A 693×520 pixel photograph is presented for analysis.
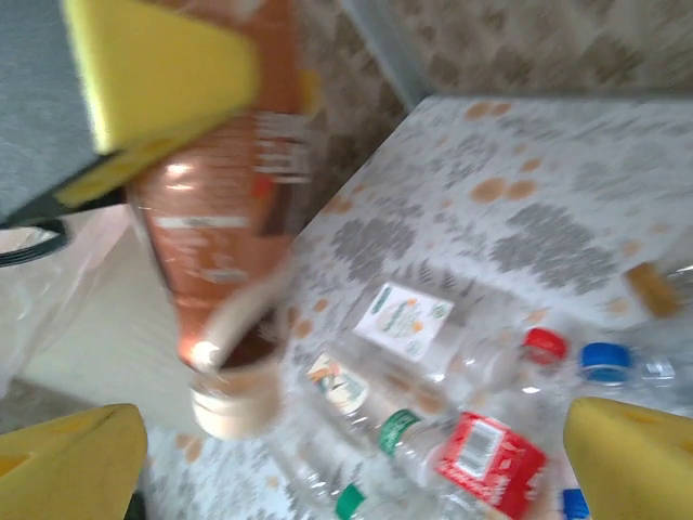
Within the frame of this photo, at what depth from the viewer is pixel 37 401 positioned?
650 millimetres

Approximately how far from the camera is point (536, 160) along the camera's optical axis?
1.589 feet

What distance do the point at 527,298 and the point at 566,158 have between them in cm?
18.0

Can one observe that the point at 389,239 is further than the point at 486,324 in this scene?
Yes

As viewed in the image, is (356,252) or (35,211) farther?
(356,252)

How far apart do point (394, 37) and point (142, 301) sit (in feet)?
1.93

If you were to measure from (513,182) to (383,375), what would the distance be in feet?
0.89

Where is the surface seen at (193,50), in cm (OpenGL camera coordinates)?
(-3.5, 4.7, -9.4)

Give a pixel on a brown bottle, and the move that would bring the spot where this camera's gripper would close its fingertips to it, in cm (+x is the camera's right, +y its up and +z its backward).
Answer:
[226, 206], offset (-3.6, 5.0, -2.5)

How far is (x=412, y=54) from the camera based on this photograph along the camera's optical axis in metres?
0.73

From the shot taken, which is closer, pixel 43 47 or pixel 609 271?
pixel 43 47

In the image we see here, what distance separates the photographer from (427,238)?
0.51 metres

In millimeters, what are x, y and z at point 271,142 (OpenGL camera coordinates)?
(-22, 33, -118)

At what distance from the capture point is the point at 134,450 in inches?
3.54

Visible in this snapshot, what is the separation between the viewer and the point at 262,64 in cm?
10.6

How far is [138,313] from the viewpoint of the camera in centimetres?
40.0

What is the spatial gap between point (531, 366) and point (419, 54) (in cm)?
59.6

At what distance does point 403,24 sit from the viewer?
0.69 metres
